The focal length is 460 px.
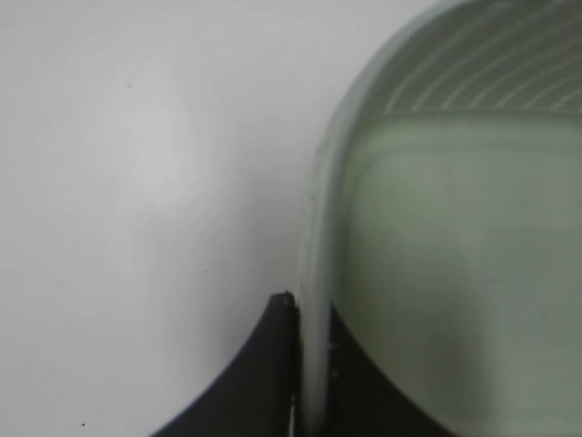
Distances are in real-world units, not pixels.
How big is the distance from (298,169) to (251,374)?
20.1 cm

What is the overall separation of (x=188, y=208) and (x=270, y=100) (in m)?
0.079

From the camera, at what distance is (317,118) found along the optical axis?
0.273m

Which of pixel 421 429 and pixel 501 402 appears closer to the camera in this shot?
pixel 421 429

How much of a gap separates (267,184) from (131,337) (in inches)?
4.58

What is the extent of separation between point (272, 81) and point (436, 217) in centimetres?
12.5

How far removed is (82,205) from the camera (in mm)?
251

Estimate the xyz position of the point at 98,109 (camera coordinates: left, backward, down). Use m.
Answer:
(0.104, -0.248, -0.059)

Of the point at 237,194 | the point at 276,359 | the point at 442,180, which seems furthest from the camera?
the point at 237,194

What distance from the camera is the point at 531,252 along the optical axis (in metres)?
0.216

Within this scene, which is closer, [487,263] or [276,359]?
[276,359]

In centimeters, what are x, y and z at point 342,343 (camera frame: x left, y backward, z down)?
(-1.0, -9.2, 2.5)

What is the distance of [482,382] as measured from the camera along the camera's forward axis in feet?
0.695

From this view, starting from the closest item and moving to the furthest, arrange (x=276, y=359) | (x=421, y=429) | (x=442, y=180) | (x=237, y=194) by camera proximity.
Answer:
(x=421, y=429), (x=276, y=359), (x=442, y=180), (x=237, y=194)

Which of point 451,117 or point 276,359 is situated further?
point 451,117

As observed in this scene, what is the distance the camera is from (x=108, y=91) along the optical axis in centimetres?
24.8

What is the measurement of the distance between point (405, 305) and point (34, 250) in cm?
19.3

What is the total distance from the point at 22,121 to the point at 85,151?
34 mm

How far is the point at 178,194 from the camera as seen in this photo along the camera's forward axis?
0.263 meters

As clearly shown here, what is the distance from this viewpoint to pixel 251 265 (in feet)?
0.901

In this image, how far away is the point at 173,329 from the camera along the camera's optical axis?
27.0 centimetres

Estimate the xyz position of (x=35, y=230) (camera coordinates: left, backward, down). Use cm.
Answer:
(13.6, -24.7, 0.6)

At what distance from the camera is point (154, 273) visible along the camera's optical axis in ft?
0.865
